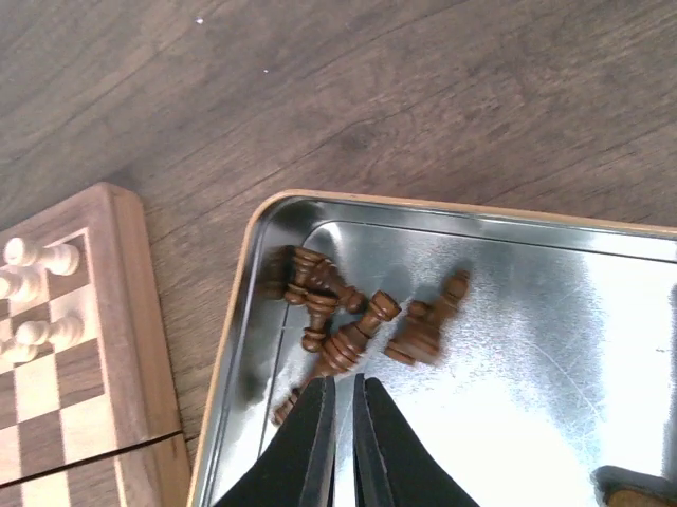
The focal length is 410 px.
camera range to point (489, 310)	180 millimeters
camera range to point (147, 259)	240 millimeters
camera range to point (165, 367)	223 millimeters
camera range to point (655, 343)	160 millimeters
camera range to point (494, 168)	192 millimeters
